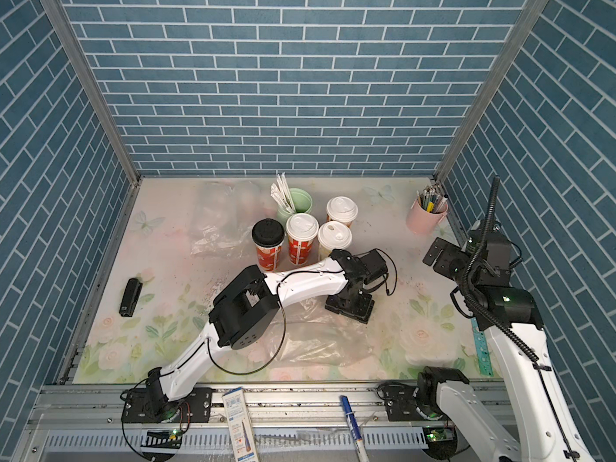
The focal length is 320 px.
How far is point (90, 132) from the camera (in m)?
0.99
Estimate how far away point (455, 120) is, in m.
1.07
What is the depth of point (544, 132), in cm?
79.1
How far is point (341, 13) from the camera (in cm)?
81.7
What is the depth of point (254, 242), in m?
0.86
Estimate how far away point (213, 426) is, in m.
0.72
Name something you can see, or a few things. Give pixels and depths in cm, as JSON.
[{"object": "pencils in bucket", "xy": [434, 199], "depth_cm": 96.6}]
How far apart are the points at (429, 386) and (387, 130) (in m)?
0.78
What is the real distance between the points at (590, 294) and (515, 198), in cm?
29.6
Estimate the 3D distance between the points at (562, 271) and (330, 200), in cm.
56.5
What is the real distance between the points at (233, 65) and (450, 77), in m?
0.65
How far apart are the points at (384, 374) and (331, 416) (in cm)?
16.6
